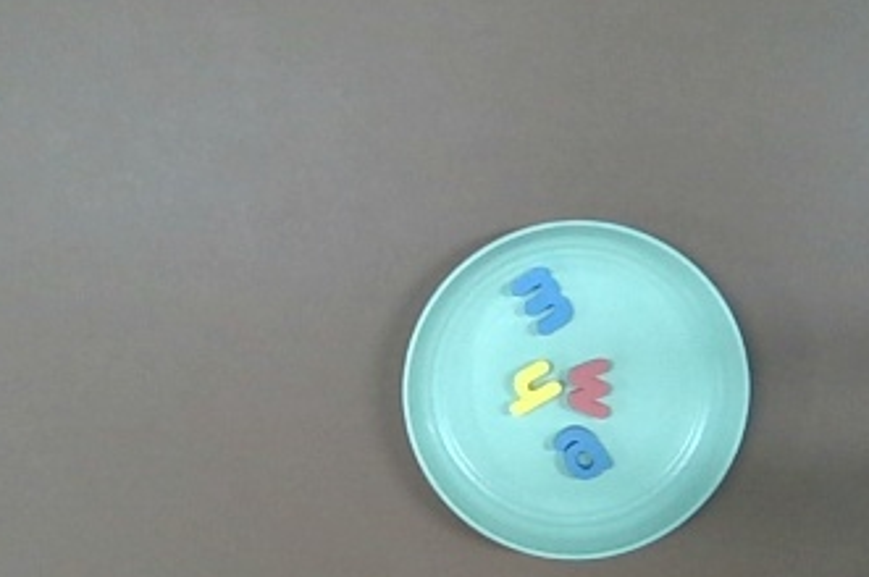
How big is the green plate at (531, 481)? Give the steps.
True size ≈ 20.0 cm
Edges: (454, 512), (698, 269)
Apparent size = sqrt((698 - 454)^2 + (512 - 269)^2) = 344 px
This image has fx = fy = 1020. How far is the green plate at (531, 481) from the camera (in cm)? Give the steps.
Depth = focal length * true size / apparent size = 1020 * 20.0 / 344 = 59.3 cm
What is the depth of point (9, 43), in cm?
61.3
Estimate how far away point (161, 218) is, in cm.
62.0
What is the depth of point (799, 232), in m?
0.60
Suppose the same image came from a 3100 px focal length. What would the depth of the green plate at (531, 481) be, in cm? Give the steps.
Depth = focal length * true size / apparent size = 3100 * 20.0 / 344 = 180.2 cm
